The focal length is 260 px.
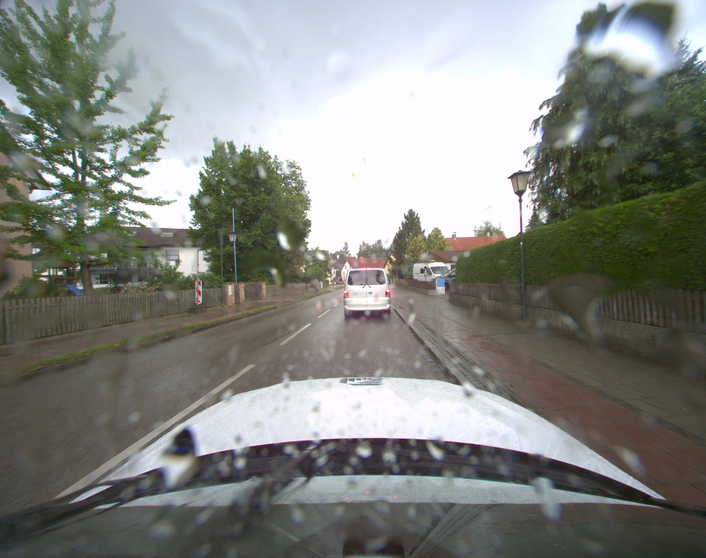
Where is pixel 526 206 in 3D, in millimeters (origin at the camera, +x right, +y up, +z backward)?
(6215, 2582, -9712)

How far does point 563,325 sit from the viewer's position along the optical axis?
601 centimetres

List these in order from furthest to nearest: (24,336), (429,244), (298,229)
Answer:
(429,244)
(298,229)
(24,336)

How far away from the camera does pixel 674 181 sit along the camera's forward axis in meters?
6.23

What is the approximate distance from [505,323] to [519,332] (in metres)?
1.34

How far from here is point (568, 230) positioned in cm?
576

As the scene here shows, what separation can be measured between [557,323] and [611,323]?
55.4 inches

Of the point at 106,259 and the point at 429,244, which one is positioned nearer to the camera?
the point at 106,259

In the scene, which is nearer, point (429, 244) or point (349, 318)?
point (349, 318)

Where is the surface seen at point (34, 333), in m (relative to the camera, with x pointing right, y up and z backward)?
(-7.91, -1.37, -6.46)

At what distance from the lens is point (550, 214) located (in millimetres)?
8371

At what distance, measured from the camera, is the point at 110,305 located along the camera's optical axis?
844 cm

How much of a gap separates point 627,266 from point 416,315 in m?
6.09

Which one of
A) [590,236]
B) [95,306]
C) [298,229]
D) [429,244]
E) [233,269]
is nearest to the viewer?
[590,236]

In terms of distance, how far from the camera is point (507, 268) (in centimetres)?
845

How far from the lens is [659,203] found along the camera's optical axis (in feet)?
13.2

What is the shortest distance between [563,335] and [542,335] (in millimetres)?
386

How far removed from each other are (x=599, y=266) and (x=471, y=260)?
21.1 feet

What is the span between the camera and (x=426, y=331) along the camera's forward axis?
6.88 m

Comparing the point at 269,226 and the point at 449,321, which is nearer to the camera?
the point at 449,321

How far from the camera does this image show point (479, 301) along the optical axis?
10.6 metres

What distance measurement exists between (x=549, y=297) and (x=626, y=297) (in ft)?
6.30

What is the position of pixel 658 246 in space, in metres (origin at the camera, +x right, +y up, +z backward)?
(4.50, 0.45, -3.96)
